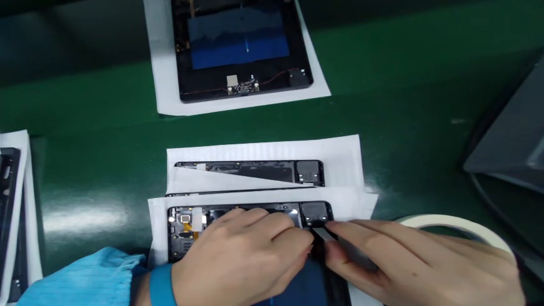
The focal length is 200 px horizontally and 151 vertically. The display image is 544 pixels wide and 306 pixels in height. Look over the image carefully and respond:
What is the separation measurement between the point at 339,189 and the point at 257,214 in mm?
91

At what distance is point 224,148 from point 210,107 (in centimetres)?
7.4

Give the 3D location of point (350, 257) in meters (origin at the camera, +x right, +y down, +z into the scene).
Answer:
(0.060, 0.108, 0.169)

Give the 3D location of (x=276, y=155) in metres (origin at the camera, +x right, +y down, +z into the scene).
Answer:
(0.004, 0.004, 0.237)

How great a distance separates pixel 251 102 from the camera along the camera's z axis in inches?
10.29

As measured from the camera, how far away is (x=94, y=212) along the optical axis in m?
0.172

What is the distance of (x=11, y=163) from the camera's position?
16.1cm

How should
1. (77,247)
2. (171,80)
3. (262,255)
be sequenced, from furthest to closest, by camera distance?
(171,80) > (77,247) > (262,255)

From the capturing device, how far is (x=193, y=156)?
21.9 cm

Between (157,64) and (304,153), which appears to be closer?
(304,153)

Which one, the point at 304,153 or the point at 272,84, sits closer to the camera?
the point at 304,153

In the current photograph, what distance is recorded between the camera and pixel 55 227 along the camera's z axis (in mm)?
156

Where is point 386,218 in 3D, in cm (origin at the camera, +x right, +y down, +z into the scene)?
(11.1, 9.0, 24.1)

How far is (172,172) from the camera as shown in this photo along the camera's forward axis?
20.3 cm

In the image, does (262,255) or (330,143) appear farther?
(330,143)

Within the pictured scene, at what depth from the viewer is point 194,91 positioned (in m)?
0.260

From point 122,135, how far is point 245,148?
15.7 centimetres

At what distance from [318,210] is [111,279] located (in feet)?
0.650

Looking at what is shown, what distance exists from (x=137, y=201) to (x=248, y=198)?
4.95 inches

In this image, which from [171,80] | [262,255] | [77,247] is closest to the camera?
[262,255]

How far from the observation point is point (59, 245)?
0.489 feet

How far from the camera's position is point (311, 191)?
0.215 m

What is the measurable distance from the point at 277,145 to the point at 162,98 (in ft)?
0.537
